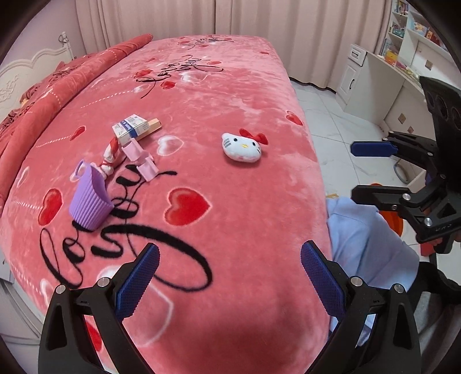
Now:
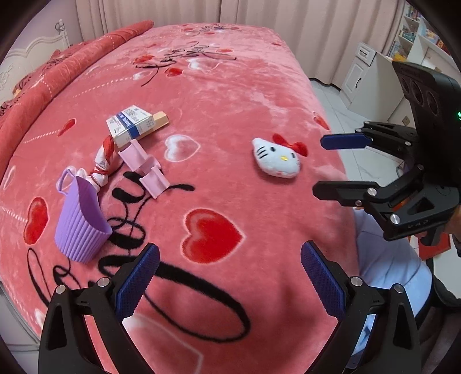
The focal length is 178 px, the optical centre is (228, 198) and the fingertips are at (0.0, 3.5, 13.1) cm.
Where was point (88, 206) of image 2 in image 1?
[98, 187]
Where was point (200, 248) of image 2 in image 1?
[177, 215]
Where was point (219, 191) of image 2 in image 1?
[195, 174]
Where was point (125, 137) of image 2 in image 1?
[127, 137]
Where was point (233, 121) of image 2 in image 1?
[211, 122]
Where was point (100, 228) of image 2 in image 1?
[106, 201]
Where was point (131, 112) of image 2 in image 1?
[132, 119]
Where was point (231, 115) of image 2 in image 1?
[210, 118]
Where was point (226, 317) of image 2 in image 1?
[193, 269]
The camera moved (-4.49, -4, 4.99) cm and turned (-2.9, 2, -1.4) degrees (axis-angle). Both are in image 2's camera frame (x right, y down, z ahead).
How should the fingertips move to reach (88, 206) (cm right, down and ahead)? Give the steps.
Same point in image 1: (98, 187)
Lens distortion: too large to triangulate
Estimated depth ≈ 13.7 cm
Right of the camera ≈ -14.2 cm
Down from the camera ≈ 0.8 cm
From the fingertips = (right, down, depth) − fingertips = (-14.2, 0.8, 13.7) − (0.0, 3.5, 13.1) = (-14.2, -2.7, 0.6) cm
If I closed now, would that point be between the fingertips? no
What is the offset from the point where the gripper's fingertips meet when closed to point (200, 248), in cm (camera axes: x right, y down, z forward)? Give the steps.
Same point in image 1: (177, 215)
Lens distortion: small
With the camera's turn undone = (177, 215) rotated by (2.9, -2, 1.4) degrees = (170, 205)
Shift in y = 205 − 248 = -43 px
Pixels from centre = 205 − 198 = 7 px
Depth = (focal length × move down − pixels from centre × move ahead) / shift = (178 × (-4) − 7 × 4.99) / (-43) = (-712 − 34.93) / (-43) = -746.93 / (-43) = 17.4 cm
Right of the camera ≈ -2.9 cm
Down from the camera ≈ 5.1 cm
From the fingertips = (right, down, depth) − fingertips = (-2.9, 5.1, 17.4) − (0.0, 3.5, 13.1) = (-2.9, 1.6, 4.3) cm
If I closed now, would that point be between the fingertips? no
